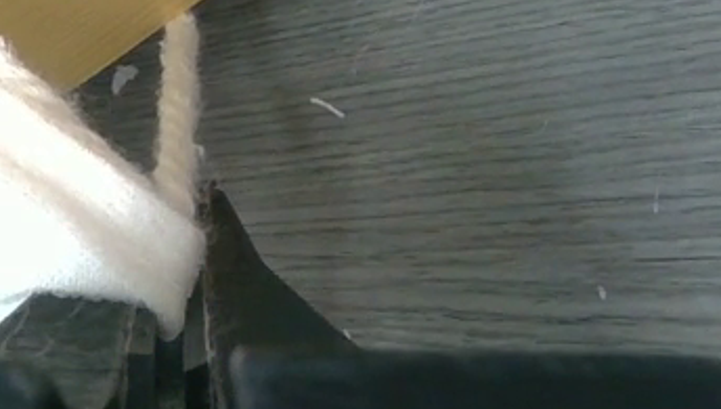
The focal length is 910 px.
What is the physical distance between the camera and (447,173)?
0.198 m

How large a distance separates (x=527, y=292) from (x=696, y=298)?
0.030m

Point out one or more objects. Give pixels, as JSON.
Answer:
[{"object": "loose cord", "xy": [172, 108]}]

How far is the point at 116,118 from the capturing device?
0.735 ft

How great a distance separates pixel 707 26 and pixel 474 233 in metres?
0.059

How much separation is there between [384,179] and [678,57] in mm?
64

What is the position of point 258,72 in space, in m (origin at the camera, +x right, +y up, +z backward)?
(-0.025, 0.032, -0.220)

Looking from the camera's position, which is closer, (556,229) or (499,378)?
(499,378)

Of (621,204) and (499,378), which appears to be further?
(621,204)

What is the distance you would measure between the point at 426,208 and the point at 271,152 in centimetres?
4.2

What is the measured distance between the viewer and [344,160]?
209mm

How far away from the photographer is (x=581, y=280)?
0.186 meters

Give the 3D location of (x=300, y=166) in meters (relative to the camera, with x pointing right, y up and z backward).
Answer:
(-0.015, 0.009, -0.215)

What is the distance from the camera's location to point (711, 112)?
17.4 centimetres

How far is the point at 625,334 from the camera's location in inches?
7.22

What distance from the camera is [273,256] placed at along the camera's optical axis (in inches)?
8.65

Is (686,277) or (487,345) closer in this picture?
(686,277)

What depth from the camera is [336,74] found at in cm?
21.0
